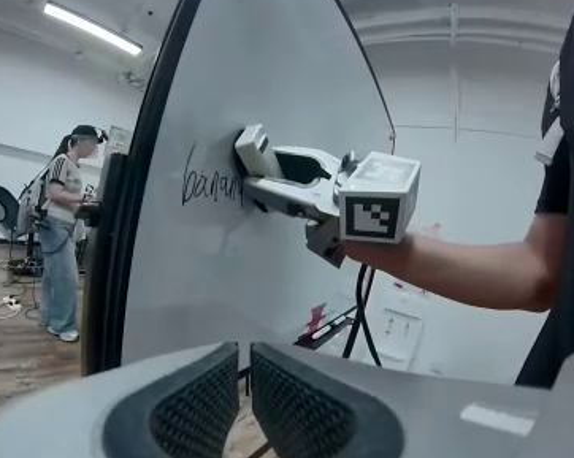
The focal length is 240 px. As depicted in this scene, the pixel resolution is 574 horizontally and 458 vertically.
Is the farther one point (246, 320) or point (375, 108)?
point (375, 108)

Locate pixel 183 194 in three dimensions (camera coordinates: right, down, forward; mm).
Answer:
(-113, -39, 245)

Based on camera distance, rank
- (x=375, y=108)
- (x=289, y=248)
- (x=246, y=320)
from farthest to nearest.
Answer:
(x=375, y=108), (x=289, y=248), (x=246, y=320)

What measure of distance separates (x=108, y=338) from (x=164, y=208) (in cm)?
15.0

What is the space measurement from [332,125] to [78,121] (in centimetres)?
437.6

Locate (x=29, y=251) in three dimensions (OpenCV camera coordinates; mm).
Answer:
(-3363, 308, 2072)

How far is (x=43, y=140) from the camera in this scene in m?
2.406

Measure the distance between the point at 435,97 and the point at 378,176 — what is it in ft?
7.873

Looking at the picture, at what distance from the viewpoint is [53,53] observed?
6.980 ft

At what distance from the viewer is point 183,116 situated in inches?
8.87

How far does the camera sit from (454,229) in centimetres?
176.1

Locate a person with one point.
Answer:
[67, 229]

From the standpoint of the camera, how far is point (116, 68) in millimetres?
3071

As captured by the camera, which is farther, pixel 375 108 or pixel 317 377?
pixel 375 108

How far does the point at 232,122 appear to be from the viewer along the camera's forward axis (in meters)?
0.288

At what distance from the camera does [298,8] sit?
374mm

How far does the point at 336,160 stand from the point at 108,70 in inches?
192.28

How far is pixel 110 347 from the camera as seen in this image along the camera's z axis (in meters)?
0.191
